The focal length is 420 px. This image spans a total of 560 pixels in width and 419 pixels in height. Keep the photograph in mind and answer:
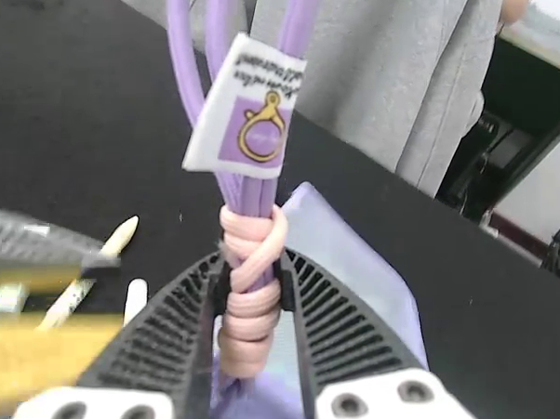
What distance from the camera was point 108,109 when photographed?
1.276 ft

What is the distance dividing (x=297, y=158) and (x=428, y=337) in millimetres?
209

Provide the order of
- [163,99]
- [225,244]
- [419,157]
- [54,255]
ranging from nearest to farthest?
[225,244] < [54,255] < [163,99] < [419,157]

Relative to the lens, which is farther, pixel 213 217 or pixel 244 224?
pixel 213 217

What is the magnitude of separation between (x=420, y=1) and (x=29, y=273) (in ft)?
1.639

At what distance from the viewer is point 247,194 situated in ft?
0.372

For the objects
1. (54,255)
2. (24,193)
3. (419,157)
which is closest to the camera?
(54,255)

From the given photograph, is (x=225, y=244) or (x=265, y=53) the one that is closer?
(x=265, y=53)

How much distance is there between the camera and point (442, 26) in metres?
0.505

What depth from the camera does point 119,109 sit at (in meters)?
0.394

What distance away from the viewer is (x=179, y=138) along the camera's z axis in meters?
0.391

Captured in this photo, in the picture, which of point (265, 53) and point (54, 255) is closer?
point (265, 53)

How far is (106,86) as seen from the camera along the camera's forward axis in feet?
1.349

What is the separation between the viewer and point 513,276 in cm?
40.3

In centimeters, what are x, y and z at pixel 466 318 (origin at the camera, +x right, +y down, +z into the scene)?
(15.4, 9.0, 34.4)

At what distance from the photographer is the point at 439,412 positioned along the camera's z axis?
7.1 cm

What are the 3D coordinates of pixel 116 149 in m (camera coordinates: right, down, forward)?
(-0.136, -0.051, 0.356)

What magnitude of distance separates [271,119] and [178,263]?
0.217 m

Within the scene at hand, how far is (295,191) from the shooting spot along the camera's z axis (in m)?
0.385

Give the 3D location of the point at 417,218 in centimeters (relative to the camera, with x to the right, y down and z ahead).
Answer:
(13.9, 0.9, 42.1)

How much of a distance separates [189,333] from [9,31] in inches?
18.16

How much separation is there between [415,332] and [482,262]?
0.461ft

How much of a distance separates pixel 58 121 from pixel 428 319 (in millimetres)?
344
